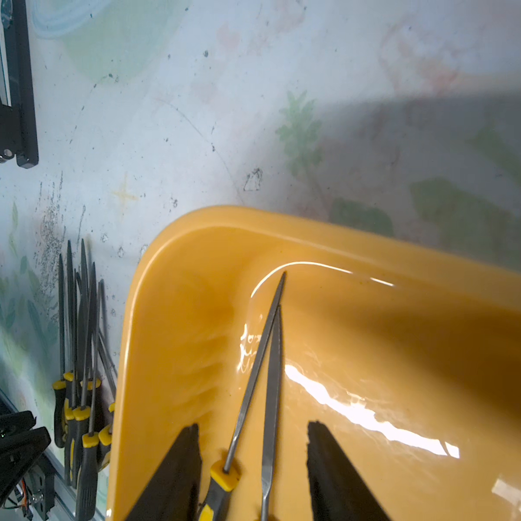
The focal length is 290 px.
(1) Determine whether the gripper is lined up with the black-and-yellow handle near column 222, row 482 to a tolerance of 4cm.
Solution: no
(2) Give the depth of the black-and-yellow handle near column 222, row 482 relative to the camera. [cm]
Solution: I'd estimate 16.3cm.
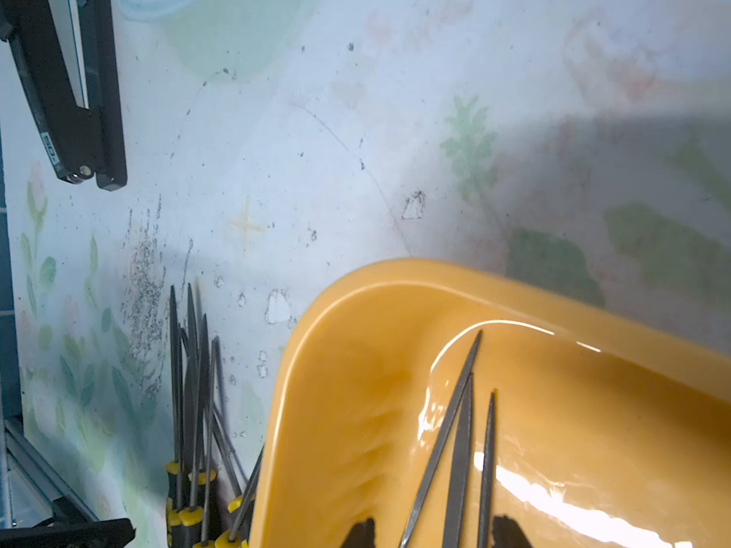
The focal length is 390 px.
(3) Give the depth of the black stapler near column 82, row 131 relative to the camera. [cm]
Solution: I'd estimate 27.2cm.
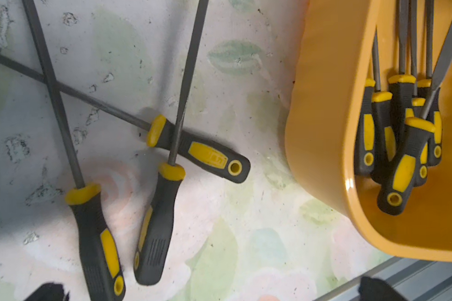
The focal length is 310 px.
(4) Give the depth of the black-and-yellow handle near column 100, row 258 relative to the camera. [cm]
Solution: I'd estimate 14.4cm.
